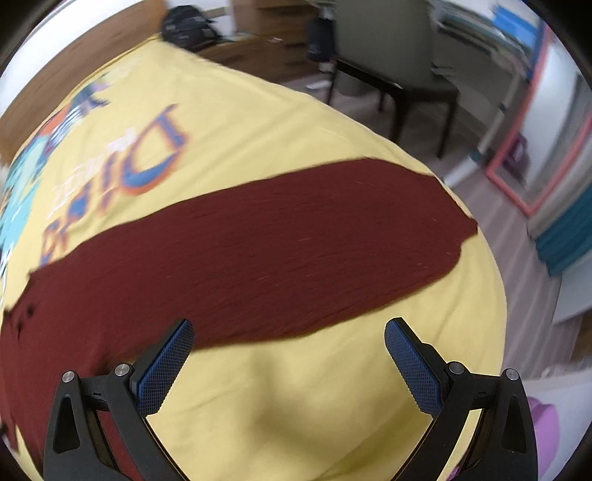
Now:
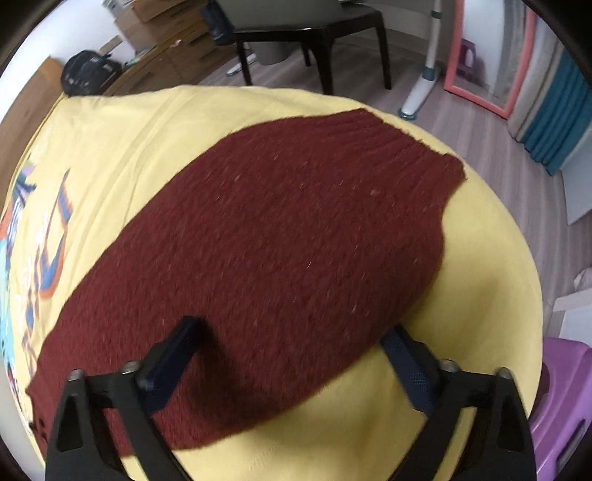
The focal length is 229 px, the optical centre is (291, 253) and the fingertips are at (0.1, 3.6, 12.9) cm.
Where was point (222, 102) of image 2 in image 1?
[352, 130]
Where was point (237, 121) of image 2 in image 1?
[366, 150]
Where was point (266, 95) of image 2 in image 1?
[377, 138]
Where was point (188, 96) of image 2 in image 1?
[322, 109]
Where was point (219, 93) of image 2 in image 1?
[346, 120]
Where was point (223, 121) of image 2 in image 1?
[357, 145]
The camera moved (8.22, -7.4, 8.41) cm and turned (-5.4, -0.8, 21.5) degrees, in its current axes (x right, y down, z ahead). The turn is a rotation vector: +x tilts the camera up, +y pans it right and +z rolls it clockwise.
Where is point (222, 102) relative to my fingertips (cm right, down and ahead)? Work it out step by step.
Match in image 1: (352, 130)
Lens distortion: too large to triangulate
Depth: about 17.4 cm
Right of the camera: about -6.5 cm
Down from the camera: about -14.2 cm
Offset = (right, down, depth) - fingertips = (-6.5, -14.2, 17.4) - (0.1, 3.6, 12.9) = (-6.6, -17.8, 4.5) cm
If I closed now, would that point be between the fingertips? no
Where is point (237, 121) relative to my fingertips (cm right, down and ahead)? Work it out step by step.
Match in image 1: (366, 150)
Lens distortion: too large to triangulate
Depth: about 15.8 cm
Right of the camera: about -4.3 cm
Down from the camera: about -10.6 cm
Offset = (right, down, depth) - fingertips = (-4.3, -10.6, 15.8) - (0.1, 3.6, 12.9) = (-4.4, -14.2, 2.9) cm
If I closed now, would that point be between the fingertips? no
